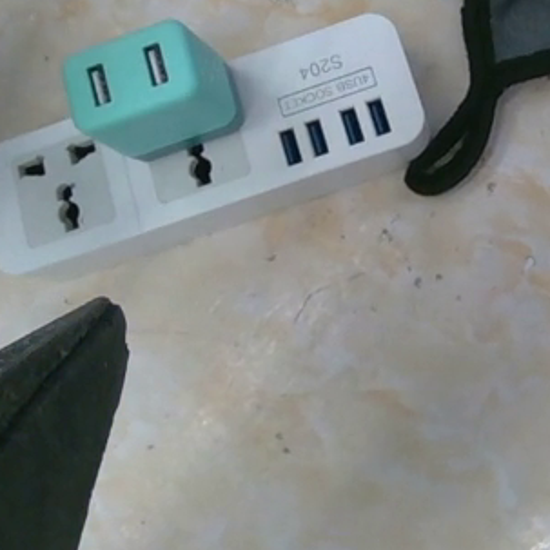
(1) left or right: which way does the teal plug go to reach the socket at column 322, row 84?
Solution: right
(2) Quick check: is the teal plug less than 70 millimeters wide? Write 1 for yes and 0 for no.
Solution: 1
